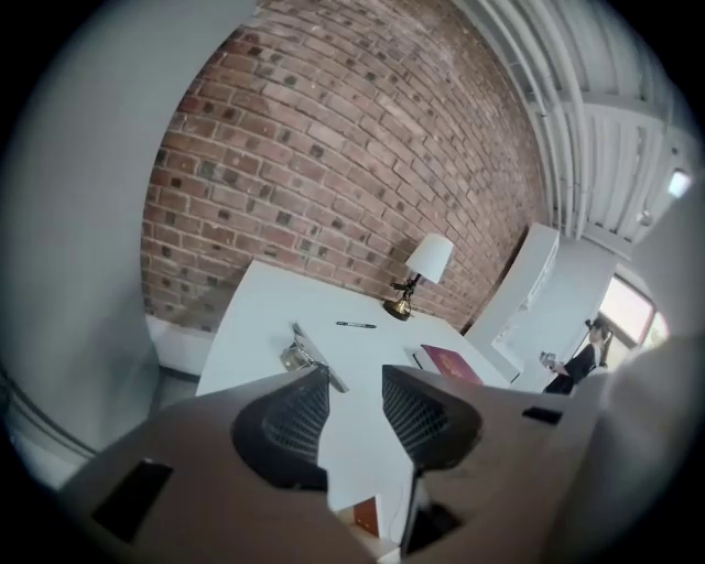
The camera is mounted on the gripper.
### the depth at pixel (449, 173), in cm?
60.1

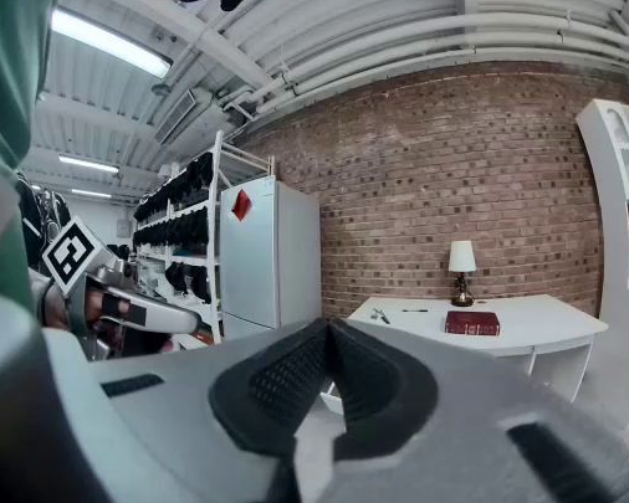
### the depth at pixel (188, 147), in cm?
221.1

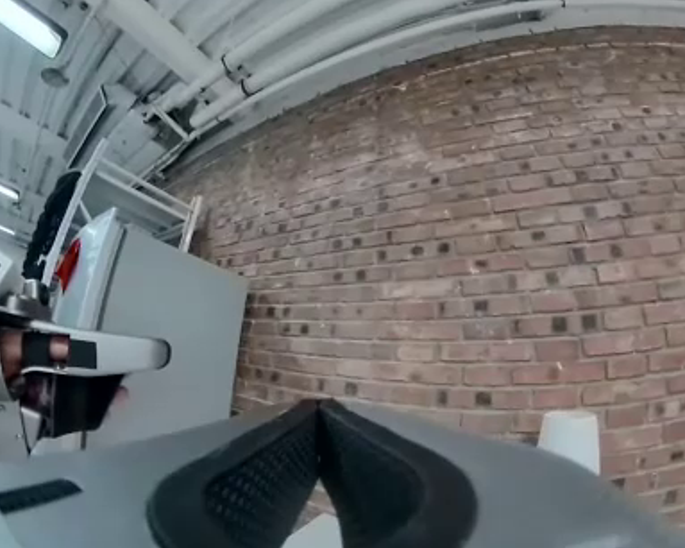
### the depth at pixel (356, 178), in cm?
99.3

